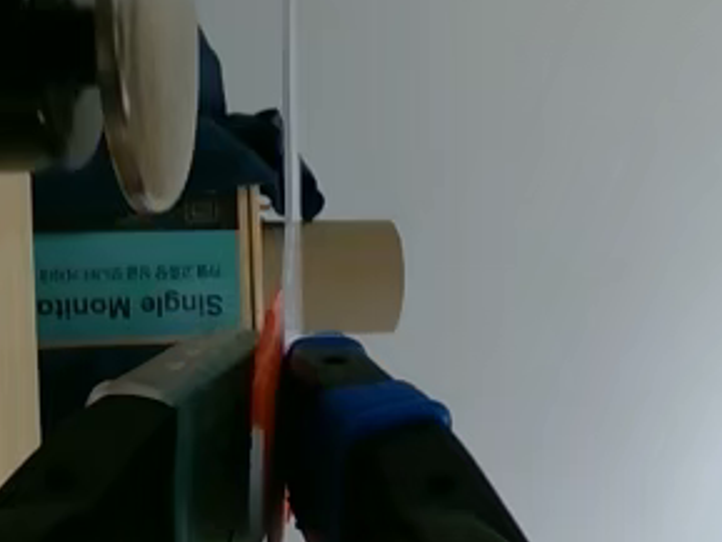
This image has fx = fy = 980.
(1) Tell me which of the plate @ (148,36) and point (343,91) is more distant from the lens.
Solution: Point (343,91)
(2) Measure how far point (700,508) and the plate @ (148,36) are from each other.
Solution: ~62.1 inches
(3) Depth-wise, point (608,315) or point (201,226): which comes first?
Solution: Point (201,226)
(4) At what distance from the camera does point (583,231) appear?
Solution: ~46.6 inches
